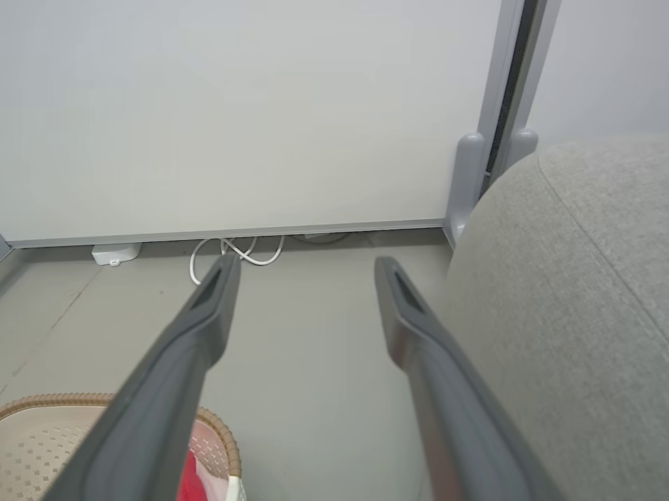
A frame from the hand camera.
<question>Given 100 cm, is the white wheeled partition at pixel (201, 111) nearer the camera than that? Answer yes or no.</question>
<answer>Yes</answer>
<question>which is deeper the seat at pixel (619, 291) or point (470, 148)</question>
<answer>Point (470, 148) is the farther one.</answer>
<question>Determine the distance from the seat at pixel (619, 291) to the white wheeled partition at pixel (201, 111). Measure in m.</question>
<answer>I'd say 0.534 m.</answer>
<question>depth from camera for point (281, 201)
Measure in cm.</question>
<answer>Close to 61.5 cm.</answer>
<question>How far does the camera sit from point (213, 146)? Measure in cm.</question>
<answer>Roughly 54.3 cm.</answer>
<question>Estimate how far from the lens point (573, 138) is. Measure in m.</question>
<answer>0.550 m.</answer>
